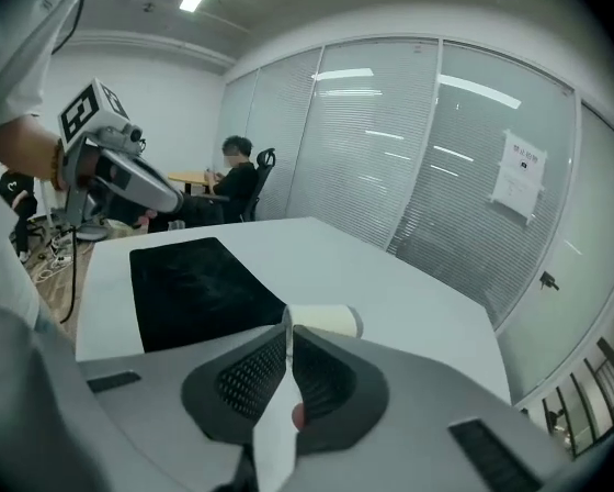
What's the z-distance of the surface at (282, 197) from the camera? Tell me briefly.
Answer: The surface at (282, 197) sits about 176.6 cm away.
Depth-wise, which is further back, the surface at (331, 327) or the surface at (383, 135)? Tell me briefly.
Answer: Looks like the surface at (383, 135).
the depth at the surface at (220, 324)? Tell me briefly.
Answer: Its depth is about 23.4 cm.
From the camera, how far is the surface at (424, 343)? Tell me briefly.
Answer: Maybe 30.5 cm.
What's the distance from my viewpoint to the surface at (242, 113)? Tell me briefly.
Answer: I'd estimate 197.3 cm.
